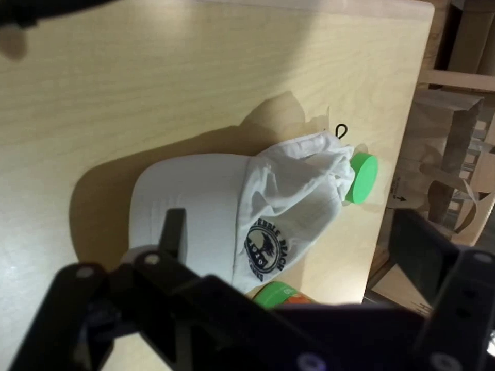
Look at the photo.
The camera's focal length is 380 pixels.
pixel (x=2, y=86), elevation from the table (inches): 0.0
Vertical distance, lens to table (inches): 7.7
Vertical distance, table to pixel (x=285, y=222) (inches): 2.1
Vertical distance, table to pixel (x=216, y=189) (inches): 1.3
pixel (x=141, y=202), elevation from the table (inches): 1.0
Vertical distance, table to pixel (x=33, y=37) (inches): 0.0
